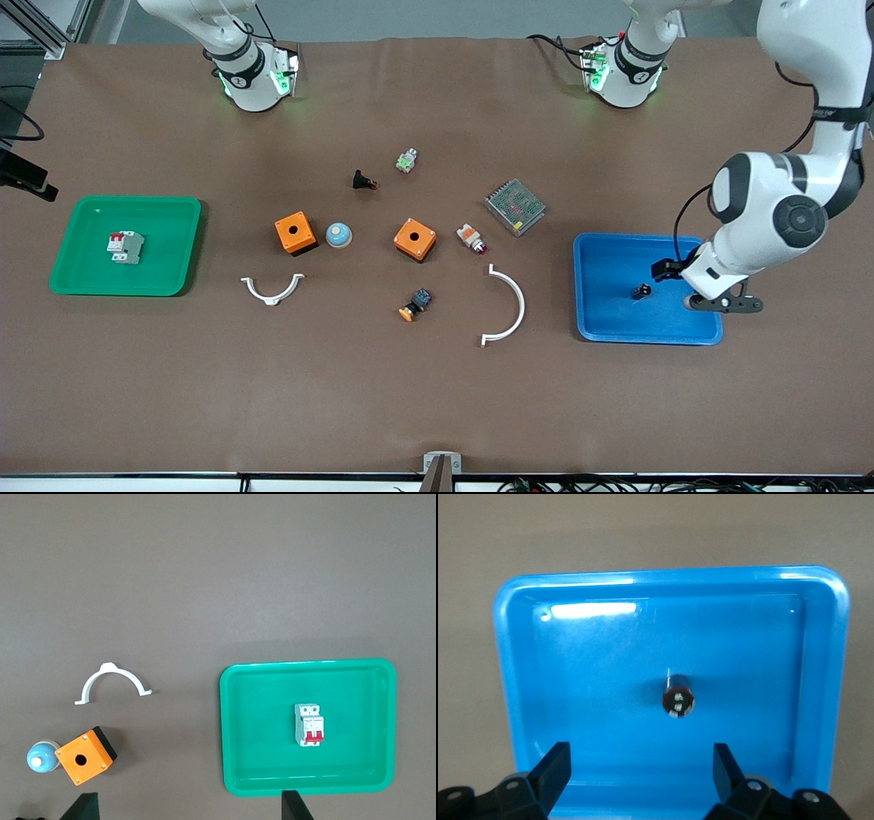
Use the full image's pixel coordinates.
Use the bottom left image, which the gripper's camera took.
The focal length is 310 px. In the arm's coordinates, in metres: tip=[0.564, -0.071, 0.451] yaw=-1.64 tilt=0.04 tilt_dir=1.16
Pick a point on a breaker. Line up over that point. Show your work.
Breaker: at (310, 724)
Where the gripper would land: (212, 691)
Gap right in the picture: about 0.175 m
Gap up in the picture: about -0.054 m
Picture right, in the arm's axes = (cos(yaw), sin(yaw)) = (cos(-1.64), sin(-1.64)) = (-0.069, -0.998)
Picture up, in the arm's axes = (-sin(yaw), cos(yaw)) = (0.998, -0.069)
Move = gap right * picture right + gap up * picture up = 0.175 * (-0.069, -0.998) + (-0.054) * (0.998, -0.069) = (-0.066, -0.171) m
New position = tip + move = (0.564, -0.071) + (-0.066, -0.171) = (0.498, -0.242) m
Length of the move = sqrt((-0.066)^2 + (-0.171)^2) = 0.183 m
Lined up to begin with (within 0.02 m)? 0.183 >= 0.02, so no
